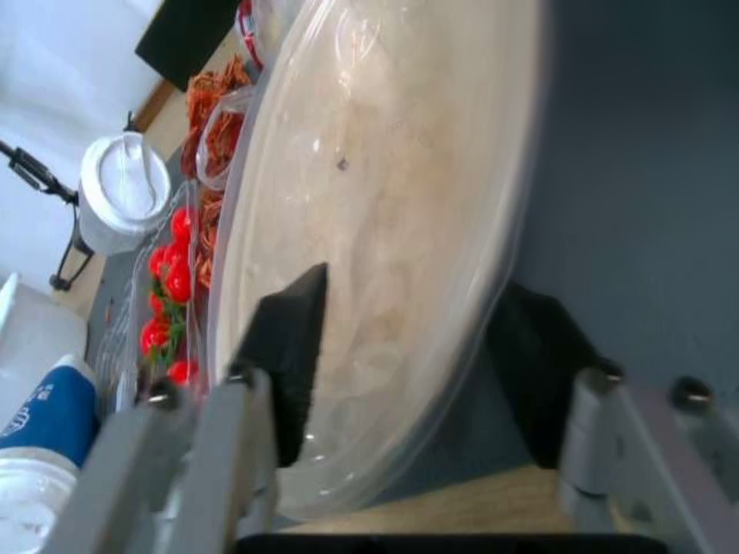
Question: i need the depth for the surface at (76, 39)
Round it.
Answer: 62 cm.

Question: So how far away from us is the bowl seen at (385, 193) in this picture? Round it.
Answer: 17 cm.

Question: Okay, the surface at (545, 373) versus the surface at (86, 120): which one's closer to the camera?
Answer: The surface at (545, 373).

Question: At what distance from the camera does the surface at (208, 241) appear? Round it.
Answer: 28 cm.

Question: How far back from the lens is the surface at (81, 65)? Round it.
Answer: 65 cm.

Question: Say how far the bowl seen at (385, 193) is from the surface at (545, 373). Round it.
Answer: 10 cm.

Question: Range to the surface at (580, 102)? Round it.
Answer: 15 cm.

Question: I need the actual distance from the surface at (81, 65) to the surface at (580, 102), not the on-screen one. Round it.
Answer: 81 cm.

